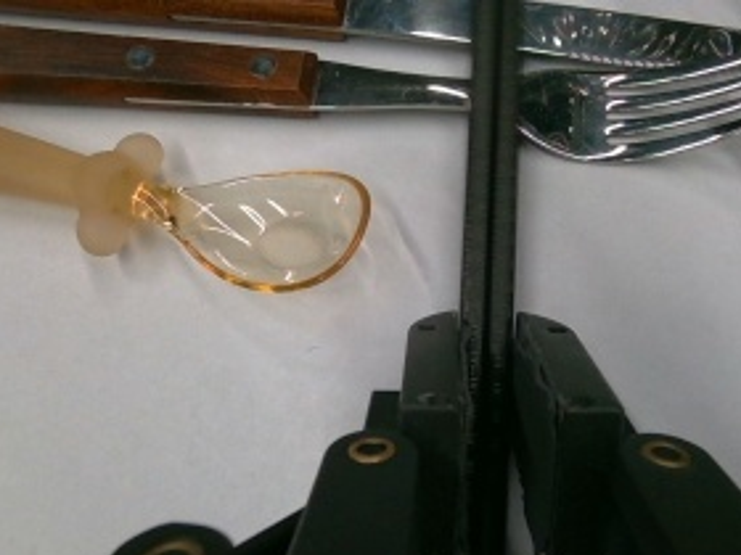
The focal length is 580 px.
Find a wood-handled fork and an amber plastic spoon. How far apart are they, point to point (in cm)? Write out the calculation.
Wood-handled fork: at (662, 101), depth ≈ 12.4 cm
Amber plastic spoon: at (252, 231), depth ≈ 11.5 cm
Offset across the image ≈ 9.1 cm
Depth offset = 12.4 - 11.5 = 0.9 cm
Total distance = √(offset across the image² + depth offset²) = √(9.1² + 0.9²) = 9.1 cm
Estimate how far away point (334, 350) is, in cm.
11.3
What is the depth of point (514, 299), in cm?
9.9
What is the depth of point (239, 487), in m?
0.103
